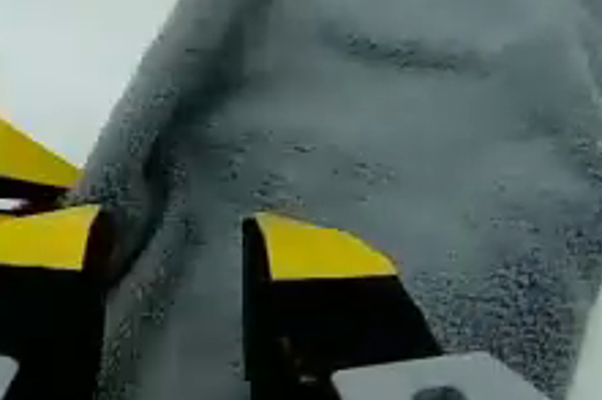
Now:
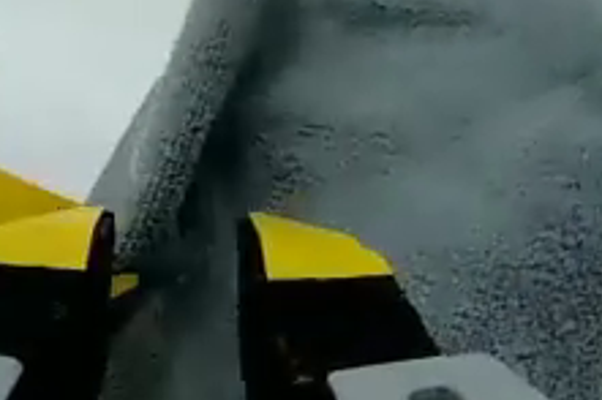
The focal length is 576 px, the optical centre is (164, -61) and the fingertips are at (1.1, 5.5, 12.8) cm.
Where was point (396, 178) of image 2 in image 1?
[373, 204]
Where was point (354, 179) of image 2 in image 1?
[334, 201]
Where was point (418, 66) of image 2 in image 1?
[401, 102]
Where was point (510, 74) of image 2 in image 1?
[485, 123]
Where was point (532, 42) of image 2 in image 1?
[509, 94]
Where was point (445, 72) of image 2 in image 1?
[427, 109]
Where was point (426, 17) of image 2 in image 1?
[413, 58]
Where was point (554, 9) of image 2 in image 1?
[533, 65]
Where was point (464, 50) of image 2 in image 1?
[447, 91]
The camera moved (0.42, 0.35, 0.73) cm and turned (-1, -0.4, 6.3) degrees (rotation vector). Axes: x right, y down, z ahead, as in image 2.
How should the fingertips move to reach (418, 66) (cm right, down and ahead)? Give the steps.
Same point in image 1: (401, 102)
Lens distortion: too large to triangulate
Estimated depth ≈ 15.1 cm
Right of the camera ≈ 7.3 cm
Down from the camera ≈ 3.7 cm
From the fingertips = (right, down, depth) − fingertips = (7.3, 3.7, 15.1) − (1.1, 5.5, 12.8) = (6.2, -1.8, 2.3) cm
Between the fingers? no
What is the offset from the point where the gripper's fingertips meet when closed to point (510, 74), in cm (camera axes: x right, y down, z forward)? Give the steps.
Same point in image 1: (485, 123)
Lens distortion: too large to triangulate
Estimated depth ≈ 13.4 cm
Right of the camera ≈ 9.5 cm
Down from the camera ≈ 3.7 cm
From the fingertips = (right, down, depth) − fingertips = (9.5, 3.7, 13.4) − (1.1, 5.5, 12.8) = (8.4, -1.8, 0.6) cm
Between the fingers? no
